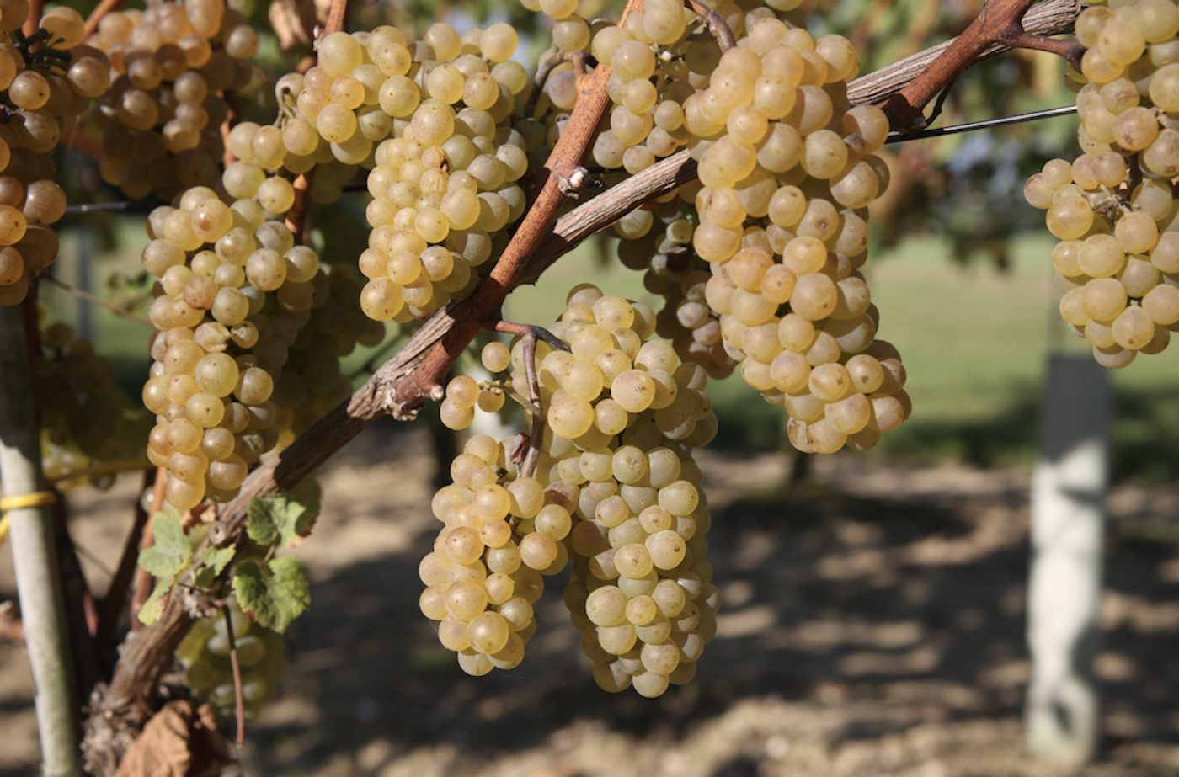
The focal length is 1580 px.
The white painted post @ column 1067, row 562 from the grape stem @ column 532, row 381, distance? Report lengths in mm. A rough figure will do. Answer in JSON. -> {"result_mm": 1471}
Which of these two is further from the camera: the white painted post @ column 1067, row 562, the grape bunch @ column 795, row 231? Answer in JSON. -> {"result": "white painted post"}
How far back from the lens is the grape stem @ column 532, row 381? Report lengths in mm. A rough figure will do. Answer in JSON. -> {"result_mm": 563}
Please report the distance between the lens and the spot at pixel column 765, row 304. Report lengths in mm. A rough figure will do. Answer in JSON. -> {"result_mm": 524}
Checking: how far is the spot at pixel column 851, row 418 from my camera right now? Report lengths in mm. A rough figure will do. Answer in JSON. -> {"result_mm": 521}
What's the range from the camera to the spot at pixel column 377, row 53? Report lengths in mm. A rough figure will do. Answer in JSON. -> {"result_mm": 609}
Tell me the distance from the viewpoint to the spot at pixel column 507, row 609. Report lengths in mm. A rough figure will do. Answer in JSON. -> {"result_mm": 565}
